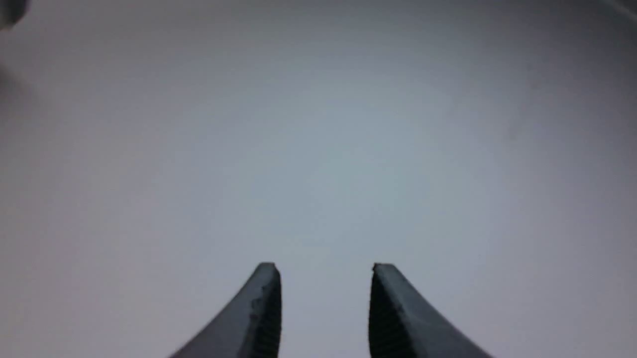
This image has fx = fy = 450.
| range to the surface at 573,180 (inches) | 17.1 |
| front-most of the surface at 10,53, the surface at 247,267 | surface at 247,267 |
| distance the surface at 564,93 to the surface at 155,210 (inches) | 17.4 |
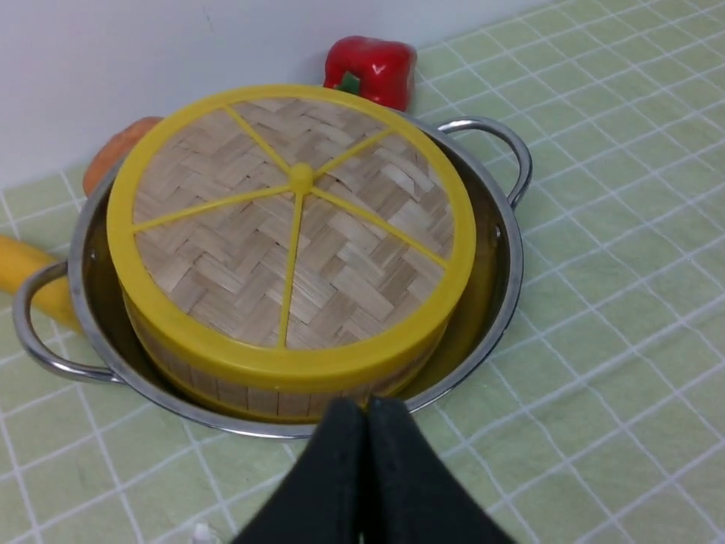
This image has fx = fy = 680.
| range to the surface at 180,324 (inches) | 13.7 |
| front-most of the surface at 495,96, the surface at 83,50 | surface at 83,50 |
| distance the surface at 495,96 to the surface at 83,50 (inches) | 13.6 |
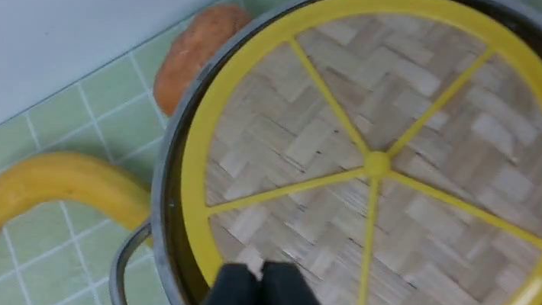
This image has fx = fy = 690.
| range to the surface at 403,264 (inches) | 13.9 |
| front-most of the surface at 296,188, the surface at 95,115 | surface at 296,188 |
| distance the surface at 403,264 to the surface at 95,115 (inches) | 10.8 |
